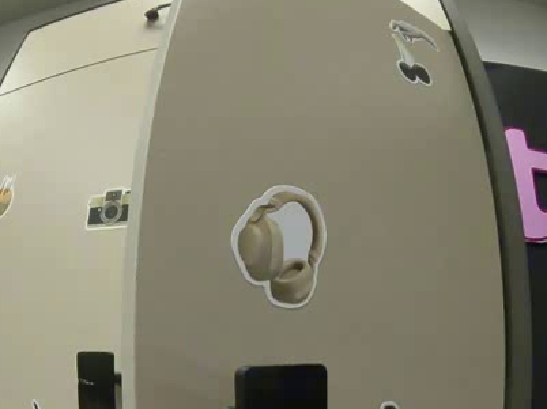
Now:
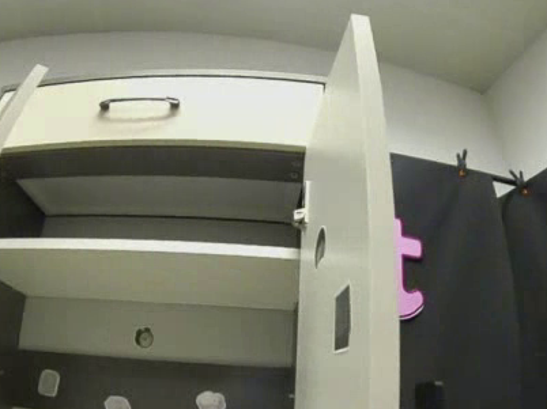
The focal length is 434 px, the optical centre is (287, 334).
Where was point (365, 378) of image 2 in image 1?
moved
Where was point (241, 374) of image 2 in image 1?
hidden
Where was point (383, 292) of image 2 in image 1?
moved
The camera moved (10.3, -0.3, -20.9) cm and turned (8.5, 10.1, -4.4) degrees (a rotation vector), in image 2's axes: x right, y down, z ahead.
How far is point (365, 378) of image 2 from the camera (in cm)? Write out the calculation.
Same point in image 1: it moved, so can't triangulate
Estimated depth ≈ 22.2 cm
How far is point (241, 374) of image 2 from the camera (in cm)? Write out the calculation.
Same point in image 1: hidden, so can't triangulate
Estimated depth ≈ 78.1 cm
